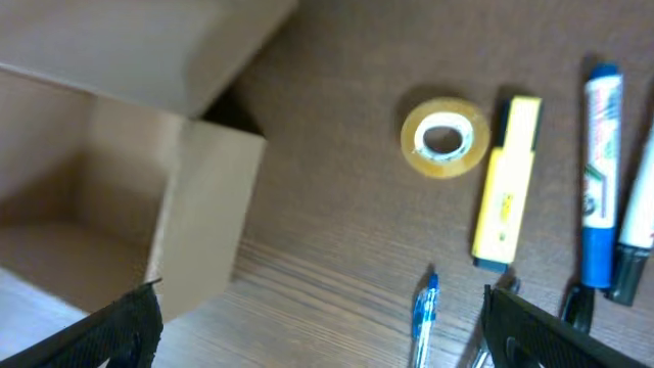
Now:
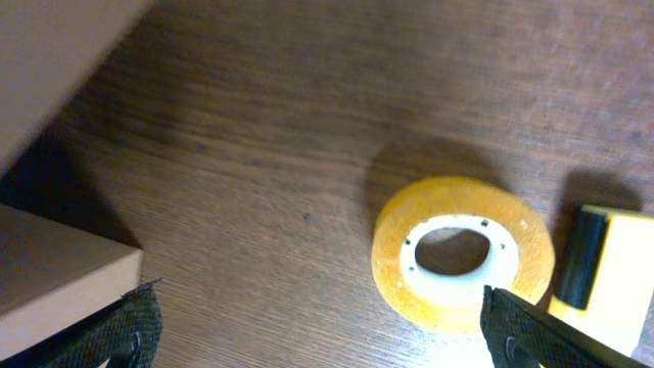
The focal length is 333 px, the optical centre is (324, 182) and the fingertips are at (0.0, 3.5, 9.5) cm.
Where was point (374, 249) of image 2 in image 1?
[401, 136]
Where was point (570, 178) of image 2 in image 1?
[499, 89]
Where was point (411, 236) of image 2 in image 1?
[420, 127]
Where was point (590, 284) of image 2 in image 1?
[505, 134]
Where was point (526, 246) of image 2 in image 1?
[476, 128]
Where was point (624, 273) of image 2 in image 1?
[519, 124]
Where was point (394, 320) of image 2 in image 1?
[410, 173]
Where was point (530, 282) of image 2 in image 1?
[479, 148]
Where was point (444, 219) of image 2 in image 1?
[436, 112]
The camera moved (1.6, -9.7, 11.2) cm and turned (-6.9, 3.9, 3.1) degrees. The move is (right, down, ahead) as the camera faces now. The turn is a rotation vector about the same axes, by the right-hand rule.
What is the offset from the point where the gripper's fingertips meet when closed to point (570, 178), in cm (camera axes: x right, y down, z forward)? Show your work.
Same point in image 1: (499, 89)
Lens distortion: small
With the camera's turn undone = (499, 89) rotated by (6.9, -3.9, -3.1) degrees = (471, 39)
Parallax in y = 39 - 178 = -139 px
Pixels from centre = 39 - 182 = -143 px
Depth = (focal length · move down - pixels from centre · move ahead) / parallax = (333 · (-9.7) - (-143) · 11.2) / (-139) = (-3230.1 - (-1601.6)) / (-139) = -1628.5 / (-139) = 11.7 cm
Right of the camera ≈ 8.8 cm
Down from the camera ≈ -0.2 cm
Offset = (right, down, depth) - fingertips = (8.8, -0.2, 11.7) - (0.0, 3.5, 9.5) = (8.8, -3.7, 2.2) cm
Between the fingers? no
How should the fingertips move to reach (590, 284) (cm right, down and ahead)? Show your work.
Same point in image 1: (505, 134)
Lens distortion: small
With the camera's turn undone = (505, 134) rotated by (6.9, -3.9, -3.1) degrees = (477, 85)
Parallax in y = 85 - 284 = -199 px
Pixels from centre = 85 - 182 = -97 px
Depth = (focal length · move down - pixels from centre · move ahead) / parallax = (333 · (-9.7) - (-97) · 11.2) / (-199) = (-3230.1 - (-1086.4)) / (-199) = -2143.7 / (-199) = 10.8 cm
Right of the camera ≈ 8.8 cm
Down from the camera ≈ 3.4 cm
Offset = (right, down, depth) - fingertips = (8.8, 3.4, 10.8) - (0.0, 3.5, 9.5) = (8.8, -0.1, 1.3) cm
Between the fingers? no
